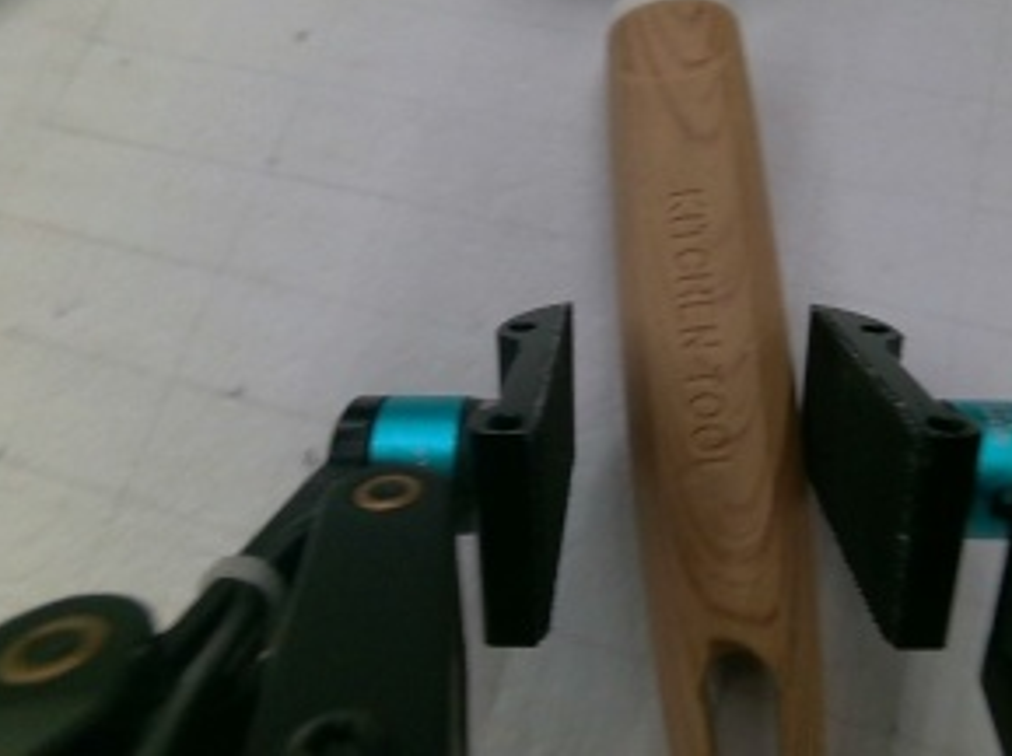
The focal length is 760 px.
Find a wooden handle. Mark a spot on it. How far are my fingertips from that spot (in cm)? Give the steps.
Where the fingertips would meet: at (684, 386), depth ~ 11.4 cm
Wooden handle: at (716, 435), depth ~ 8.9 cm
Ahead = object depth - fingertip depth = 8.9 - 11.4 = -2.5 cm
Right of the fingertips ~ 0.2 cm
Down from the fingertips ~ 0.4 cm
Distance = sqrt(ahead**2 + right**2 + down**2) = sqrt((-2.5)**2 + 0.2**2 + 0.4**2) = 2.5 cm
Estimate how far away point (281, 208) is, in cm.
13.2
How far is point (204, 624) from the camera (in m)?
0.06
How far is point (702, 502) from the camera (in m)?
0.09
